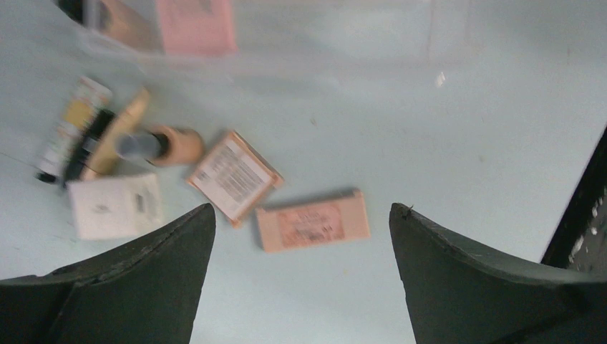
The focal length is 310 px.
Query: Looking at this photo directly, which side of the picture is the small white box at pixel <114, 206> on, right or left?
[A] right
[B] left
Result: B
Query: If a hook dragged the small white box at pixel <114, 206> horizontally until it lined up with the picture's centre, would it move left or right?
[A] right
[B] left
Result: A
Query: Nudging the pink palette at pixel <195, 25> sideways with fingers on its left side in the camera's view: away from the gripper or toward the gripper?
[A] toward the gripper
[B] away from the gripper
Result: A
